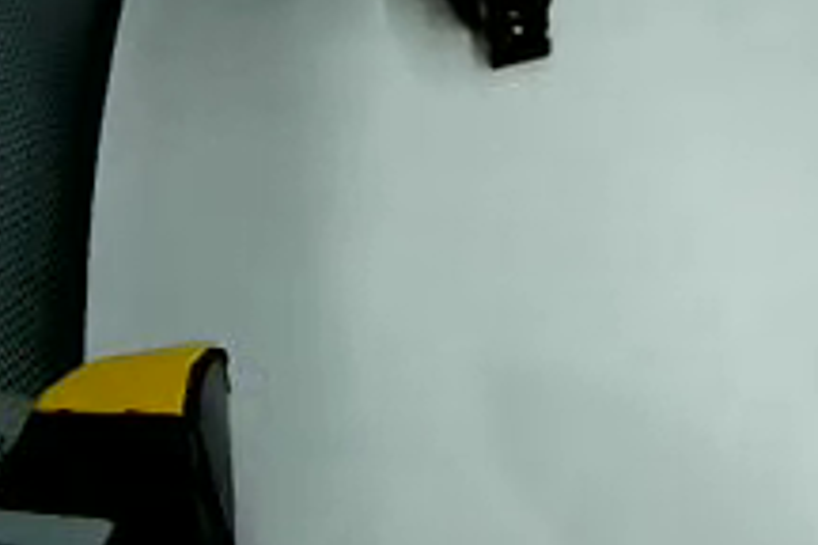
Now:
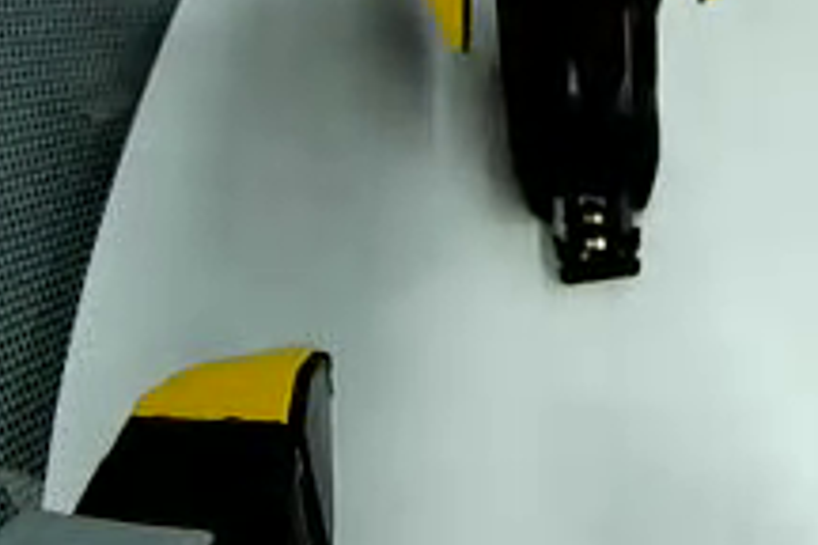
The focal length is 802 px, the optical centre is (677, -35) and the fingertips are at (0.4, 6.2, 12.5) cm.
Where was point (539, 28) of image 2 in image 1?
out of view
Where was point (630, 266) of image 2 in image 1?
[544, 47]
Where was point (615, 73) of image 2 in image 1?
out of view
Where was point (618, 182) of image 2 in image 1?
out of view
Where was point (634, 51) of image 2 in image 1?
out of view
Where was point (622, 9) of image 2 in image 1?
out of view
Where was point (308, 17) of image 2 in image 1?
out of view
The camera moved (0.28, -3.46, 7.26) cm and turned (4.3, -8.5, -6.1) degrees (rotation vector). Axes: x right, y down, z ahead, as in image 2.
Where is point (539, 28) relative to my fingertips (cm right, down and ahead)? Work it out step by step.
Same point in image 1: out of view, so can't triangulate
Estimated depth ≈ 21.5 cm
Right of the camera = (x - centre x) * depth / focal length = (539 - 677) * 21.5 / 802 = -3.7 cm
Down from the camera = (y - centre y) * depth / focal length = (28 - (-35)) * 21.5 / 802 = 1.7 cm
From the fingertips = (right, down, depth) - fingertips = (-3.7, 1.7, 21.5) - (0.4, 6.2, 12.5) = (-4.1, -4.5, 9.0) cm
Would the fingertips close on that exact spot? no
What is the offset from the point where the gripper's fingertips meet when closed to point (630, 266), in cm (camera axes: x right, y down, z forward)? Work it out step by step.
Same point in image 1: (544, 47)
Lens distortion: too large to triangulate
Estimated depth ≈ 21.9 cm
Right of the camera ≈ -1.3 cm
Down from the camera ≈ 8.7 cm
From the fingertips = (right, down, depth) - fingertips = (-1.3, 8.7, 21.9) - (0.4, 6.2, 12.5) = (-1.7, 2.5, 9.4) cm
Would the fingertips close on that exact spot? no
